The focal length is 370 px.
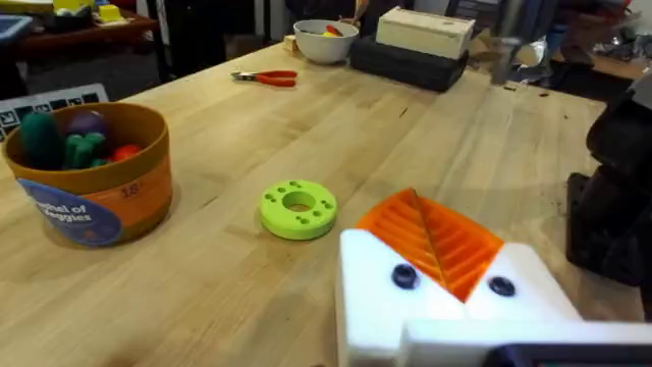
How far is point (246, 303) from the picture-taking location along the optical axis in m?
0.333

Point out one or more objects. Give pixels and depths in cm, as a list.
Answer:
- bucket (87, 173): 31.1 cm

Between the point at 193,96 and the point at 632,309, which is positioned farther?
the point at 193,96

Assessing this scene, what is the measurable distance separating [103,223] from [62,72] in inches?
135.18

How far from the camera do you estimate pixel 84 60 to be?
327.5cm

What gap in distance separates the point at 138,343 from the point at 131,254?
0.102 meters

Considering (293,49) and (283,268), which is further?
(293,49)

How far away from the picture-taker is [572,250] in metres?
0.409

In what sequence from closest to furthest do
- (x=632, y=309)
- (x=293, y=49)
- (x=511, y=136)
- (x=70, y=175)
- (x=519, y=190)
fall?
1. (x=70, y=175)
2. (x=632, y=309)
3. (x=519, y=190)
4. (x=511, y=136)
5. (x=293, y=49)

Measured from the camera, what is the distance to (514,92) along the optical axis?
2.682 ft

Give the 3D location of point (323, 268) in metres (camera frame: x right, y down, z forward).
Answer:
(0.000, 0.081, 0.371)

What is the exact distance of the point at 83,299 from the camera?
1.064ft

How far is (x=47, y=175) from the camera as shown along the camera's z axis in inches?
12.04

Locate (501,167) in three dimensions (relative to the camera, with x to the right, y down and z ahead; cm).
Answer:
(26.6, -2.9, 55.4)

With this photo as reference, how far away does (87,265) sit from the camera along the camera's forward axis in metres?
0.354

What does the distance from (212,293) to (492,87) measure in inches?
30.08

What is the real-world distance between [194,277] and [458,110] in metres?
0.577

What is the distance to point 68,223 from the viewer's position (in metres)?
0.343
